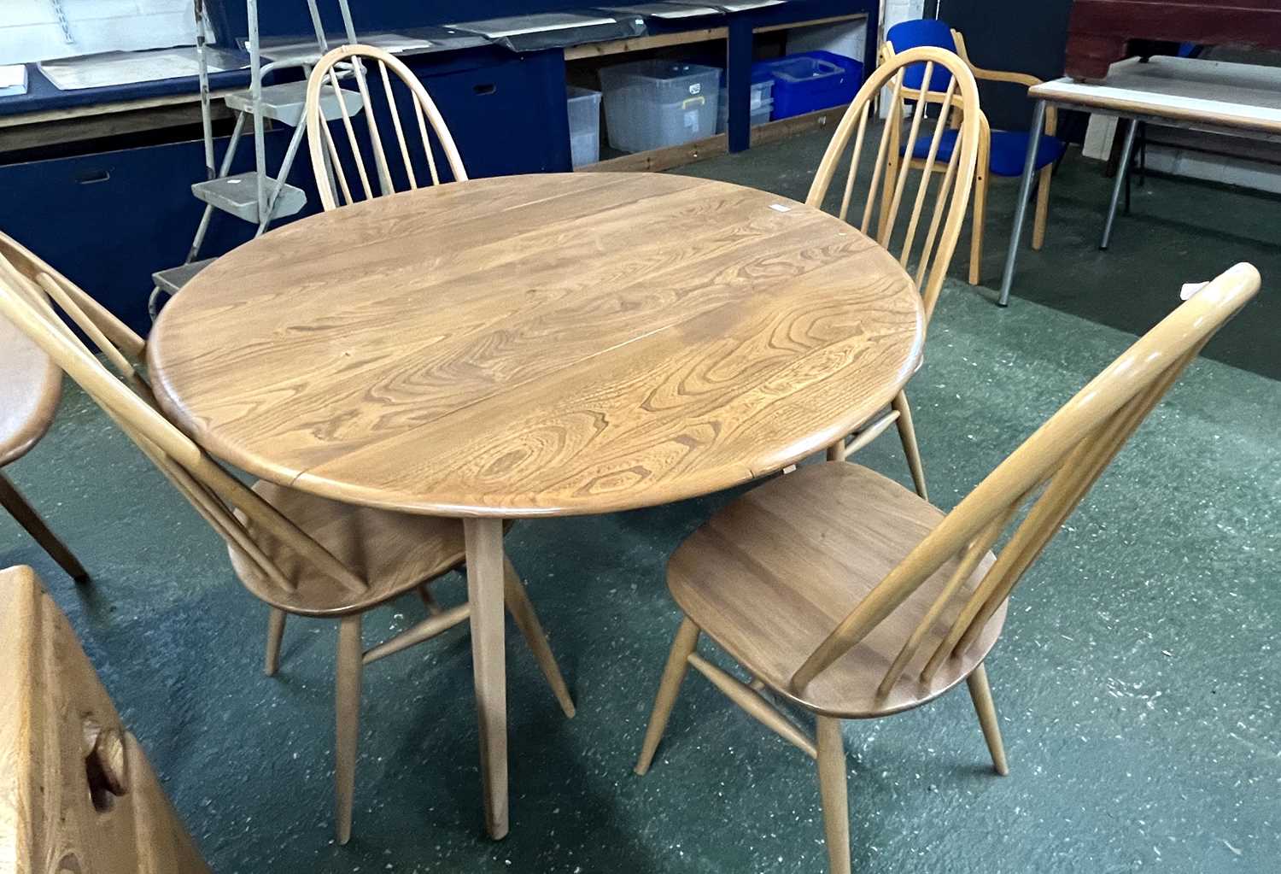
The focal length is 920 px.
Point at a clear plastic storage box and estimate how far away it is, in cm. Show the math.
Pixel: (658, 102)
Edge pixels: (605, 110), (719, 96)
Size in the image = √((719 − 605)² + (110 − 96)²) = 115 px
Real size ≈ 48.2 cm
Depth = focal length × real size ÷ size in the image = 920 × 48.2 ÷ 115 = 385.6 cm
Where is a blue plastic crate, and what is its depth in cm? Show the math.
Pixel: (811, 81)
Edge pixels: (774, 86), (862, 74)
Size in the image = √((862 − 774)² + (86 − 74)²) = 89 px
Real size ≈ 41.9 cm
Depth = focal length × real size ÷ size in the image = 920 × 41.9 ÷ 89 = 433.1 cm
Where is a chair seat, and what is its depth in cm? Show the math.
Pixel: (819, 582)
Edge pixels: (693, 533), (985, 654)
Size in the image = √((985 − 693)² + (654 − 533)²) = 316 px
Real size ≈ 40.0 cm
Depth = focal length × real size ÷ size in the image = 920 × 40.0 ÷ 316 = 116.5 cm
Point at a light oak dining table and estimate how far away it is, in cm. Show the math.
Pixel: (538, 359)
Edge pixels: (160, 397), (922, 320)
Size in the image = √((922 − 160)² + (397 − 320)²) = 766 px
Real size ≈ 95.8 cm
Depth = focal length × real size ÷ size in the image = 920 × 95.8 ÷ 766 = 115.1 cm
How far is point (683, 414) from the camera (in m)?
1.006
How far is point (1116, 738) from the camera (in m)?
1.402
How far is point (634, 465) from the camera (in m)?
0.938
